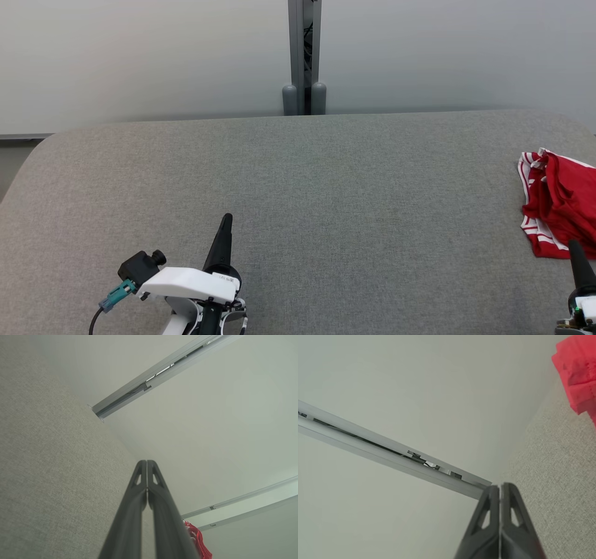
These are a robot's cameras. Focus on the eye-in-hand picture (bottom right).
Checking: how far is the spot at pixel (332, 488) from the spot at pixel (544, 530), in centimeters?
That's roughly 67.4 centimeters.
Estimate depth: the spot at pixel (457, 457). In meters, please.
Looks like 0.768 meters.
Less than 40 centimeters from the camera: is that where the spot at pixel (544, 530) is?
yep
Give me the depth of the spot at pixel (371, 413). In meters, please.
Depth: 0.723 meters.
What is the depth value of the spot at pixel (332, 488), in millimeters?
About 789 millimeters from the camera.
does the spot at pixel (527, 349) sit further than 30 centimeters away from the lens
yep
